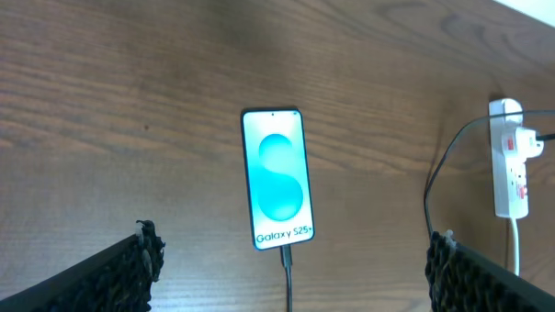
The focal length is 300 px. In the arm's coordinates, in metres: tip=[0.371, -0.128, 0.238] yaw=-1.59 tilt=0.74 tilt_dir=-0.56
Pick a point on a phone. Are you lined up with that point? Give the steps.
Phone: pixel (272, 129)
Going straight down, the gripper lands at: (195, 211)
Gap right in the picture ≈ 0.078 m
Gap up in the picture ≈ 0.093 m
Picture right, in the arm's axes = (cos(yaw), sin(yaw)) = (cos(-1.59), sin(-1.59)) = (-0.019, -1.000)
Picture up, in the arm's axes = (-sin(yaw), cos(yaw)) = (1.000, -0.019)
Move = gap right × picture right + gap up × picture up = 0.078 × (-0.019, -1.000) + 0.093 × (1.000, -0.019) = (0.092, -0.080) m
New position = tip + move = (0.371, -0.128) + (0.092, -0.080) = (0.463, -0.208) m
Length of the move = √(0.092² + (-0.080)²) = 0.122 m
Lined up (within 0.02 m)? 0.122 ≥ 0.02, so no
